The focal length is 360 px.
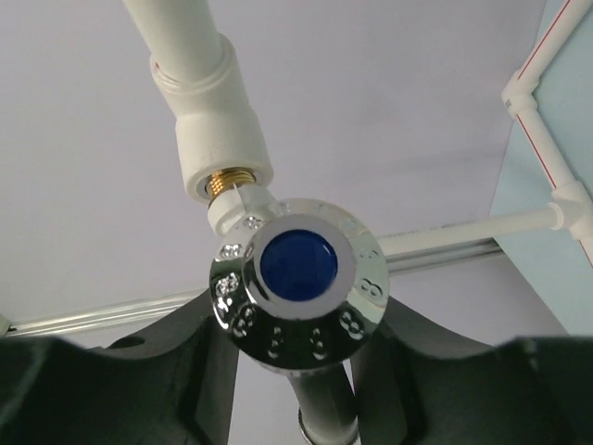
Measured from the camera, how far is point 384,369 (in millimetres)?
78

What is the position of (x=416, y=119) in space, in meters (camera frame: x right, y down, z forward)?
(0.176, -0.160, 0.542)

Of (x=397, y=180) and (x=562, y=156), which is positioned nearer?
(x=562, y=156)

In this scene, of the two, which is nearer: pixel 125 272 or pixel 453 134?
pixel 453 134

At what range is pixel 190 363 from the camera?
0.241 ft

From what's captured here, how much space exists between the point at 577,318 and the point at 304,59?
489 mm

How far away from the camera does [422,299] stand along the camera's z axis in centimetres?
65.8

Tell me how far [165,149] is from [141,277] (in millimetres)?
274

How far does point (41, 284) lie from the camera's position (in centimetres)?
63.2

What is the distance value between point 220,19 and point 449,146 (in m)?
0.39

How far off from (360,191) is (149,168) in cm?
33.2

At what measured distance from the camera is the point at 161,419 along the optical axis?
0.06 metres

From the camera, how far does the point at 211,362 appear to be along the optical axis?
90 millimetres

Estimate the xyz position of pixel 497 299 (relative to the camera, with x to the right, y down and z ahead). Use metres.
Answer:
(0.348, 0.131, 0.634)

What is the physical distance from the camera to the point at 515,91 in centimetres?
50.0

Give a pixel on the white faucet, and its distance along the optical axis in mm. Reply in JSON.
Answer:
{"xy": [324, 399], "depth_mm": 103}

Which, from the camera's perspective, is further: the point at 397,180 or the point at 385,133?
the point at 397,180

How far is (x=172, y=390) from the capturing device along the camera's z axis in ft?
0.21
